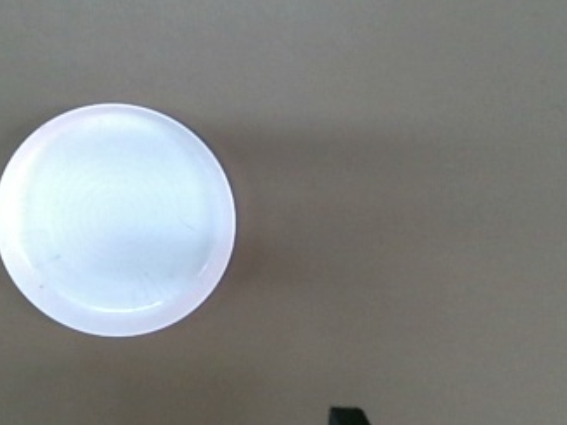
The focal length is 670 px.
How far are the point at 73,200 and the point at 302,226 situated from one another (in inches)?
7.15

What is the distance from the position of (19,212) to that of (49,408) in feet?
0.567

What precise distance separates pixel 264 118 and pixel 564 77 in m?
0.230

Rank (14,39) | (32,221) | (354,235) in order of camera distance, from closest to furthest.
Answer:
(14,39)
(32,221)
(354,235)

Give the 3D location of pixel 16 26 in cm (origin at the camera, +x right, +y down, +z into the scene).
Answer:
(-19.9, -13.9, 47.3)

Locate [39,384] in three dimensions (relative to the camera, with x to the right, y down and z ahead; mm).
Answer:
(-204, 144, 544)

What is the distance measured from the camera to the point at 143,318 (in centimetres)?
53.1

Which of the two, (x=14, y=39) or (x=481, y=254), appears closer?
(x=14, y=39)

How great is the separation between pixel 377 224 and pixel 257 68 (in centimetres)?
15.6

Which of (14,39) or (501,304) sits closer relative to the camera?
(14,39)

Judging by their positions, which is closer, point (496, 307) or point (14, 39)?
point (14, 39)

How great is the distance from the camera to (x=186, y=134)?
0.497 m

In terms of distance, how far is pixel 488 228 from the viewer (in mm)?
562

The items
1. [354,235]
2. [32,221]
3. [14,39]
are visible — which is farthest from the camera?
[354,235]

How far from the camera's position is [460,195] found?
55.2 centimetres

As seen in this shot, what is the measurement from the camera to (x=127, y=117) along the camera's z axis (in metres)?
0.493

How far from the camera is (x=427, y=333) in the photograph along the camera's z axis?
22.76 inches

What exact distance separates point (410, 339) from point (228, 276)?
16.0 centimetres

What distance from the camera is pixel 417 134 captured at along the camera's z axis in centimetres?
53.6

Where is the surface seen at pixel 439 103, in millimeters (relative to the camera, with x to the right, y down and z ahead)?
(117, -84, 532)

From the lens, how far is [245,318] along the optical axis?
21.81 inches

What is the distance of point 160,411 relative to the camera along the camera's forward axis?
1.853 feet

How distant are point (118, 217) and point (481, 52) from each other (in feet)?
0.997
